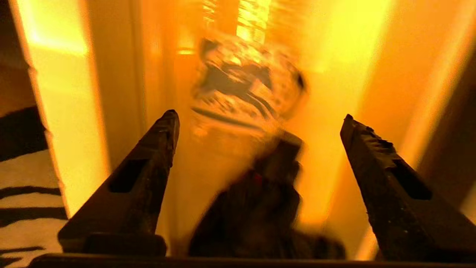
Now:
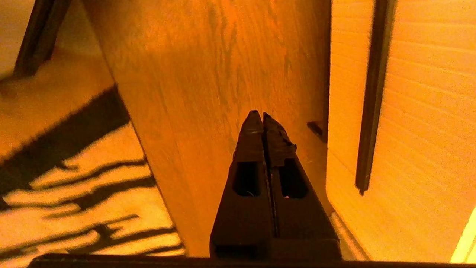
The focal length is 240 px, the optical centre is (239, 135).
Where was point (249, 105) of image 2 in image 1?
[196, 151]
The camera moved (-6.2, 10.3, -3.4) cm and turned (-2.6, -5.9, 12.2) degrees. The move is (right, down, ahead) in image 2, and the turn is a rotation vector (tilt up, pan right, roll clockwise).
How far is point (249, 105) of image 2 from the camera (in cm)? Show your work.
Same point in image 1: (196, 151)
Lens distortion: small
Without the rotation = (196, 151) rotated by (2.6, 5.9, -12.2) degrees = (224, 146)
Shift in y = 146 − 105 = 41 px
Pixels from centre = 146 − 135 = 11 px
Depth = (focal length × move down − pixels from centre × move ahead) / shift = (240 × 10.3 − 11 × (-3.4)) / 41 = (2472 − (-37.4)) / 41 = 2509.4 / 41 = 61.2 cm
